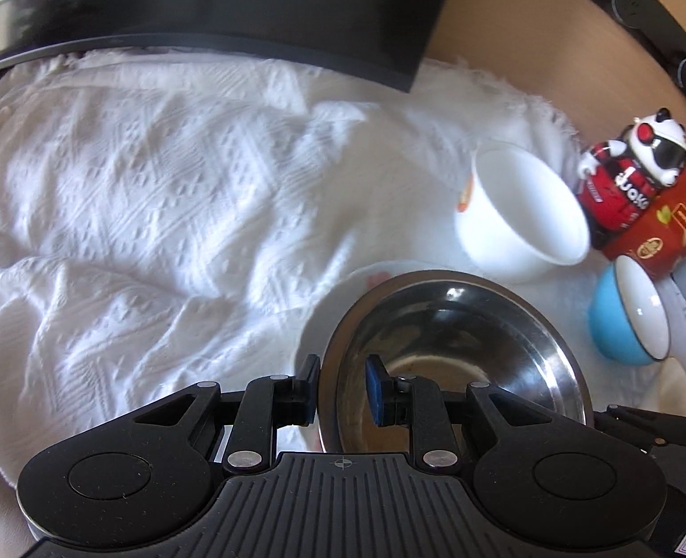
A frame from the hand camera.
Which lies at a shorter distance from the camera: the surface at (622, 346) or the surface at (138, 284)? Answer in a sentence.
The surface at (138, 284) is nearer.
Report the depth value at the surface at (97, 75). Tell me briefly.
Close to 0.257 meters.
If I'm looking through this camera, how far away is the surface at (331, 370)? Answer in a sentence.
It's 0.135 meters away.
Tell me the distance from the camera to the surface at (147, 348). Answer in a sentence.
The surface at (147, 348) sits about 0.189 meters away.
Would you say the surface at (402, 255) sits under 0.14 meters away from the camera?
No
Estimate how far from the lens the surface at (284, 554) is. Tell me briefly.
Close to 0.036 meters.
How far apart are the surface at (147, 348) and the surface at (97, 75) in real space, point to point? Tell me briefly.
roughly 0.340 meters
